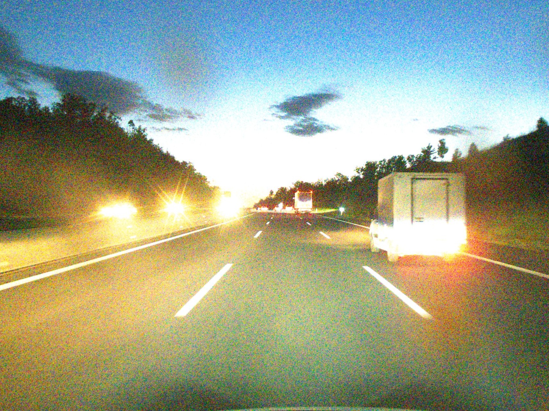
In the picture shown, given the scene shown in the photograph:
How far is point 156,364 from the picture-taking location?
5371 mm

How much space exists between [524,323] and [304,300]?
3.28 metres

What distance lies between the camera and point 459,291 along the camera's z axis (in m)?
9.70

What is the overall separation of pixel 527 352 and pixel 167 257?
11.6m

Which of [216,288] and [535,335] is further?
[216,288]

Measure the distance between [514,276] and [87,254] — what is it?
11.9m

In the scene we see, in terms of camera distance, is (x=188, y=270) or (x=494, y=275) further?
(x=188, y=270)

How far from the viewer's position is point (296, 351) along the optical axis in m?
5.72

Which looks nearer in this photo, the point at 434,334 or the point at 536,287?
the point at 434,334

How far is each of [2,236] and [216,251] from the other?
22.1ft

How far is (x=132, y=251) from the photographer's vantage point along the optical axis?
1776 cm

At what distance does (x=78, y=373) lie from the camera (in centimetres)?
507

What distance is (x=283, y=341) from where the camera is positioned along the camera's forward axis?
616 cm

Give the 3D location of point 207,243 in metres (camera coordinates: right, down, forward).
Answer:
(-2.63, 1.40, 21.86)

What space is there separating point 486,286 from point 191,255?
8.86 m

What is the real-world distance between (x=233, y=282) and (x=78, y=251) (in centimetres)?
783

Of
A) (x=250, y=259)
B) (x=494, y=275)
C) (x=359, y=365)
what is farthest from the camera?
(x=250, y=259)

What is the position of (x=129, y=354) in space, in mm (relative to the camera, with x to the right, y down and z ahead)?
(-1469, 1442, 5710)

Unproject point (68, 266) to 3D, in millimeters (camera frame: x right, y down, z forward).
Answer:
(-4860, 1375, 13377)

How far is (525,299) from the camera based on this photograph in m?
8.81

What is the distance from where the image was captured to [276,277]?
11.7m

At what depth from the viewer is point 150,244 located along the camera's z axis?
20860mm

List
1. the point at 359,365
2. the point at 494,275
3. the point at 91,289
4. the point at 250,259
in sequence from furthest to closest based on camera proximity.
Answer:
the point at 250,259 > the point at 494,275 > the point at 91,289 > the point at 359,365
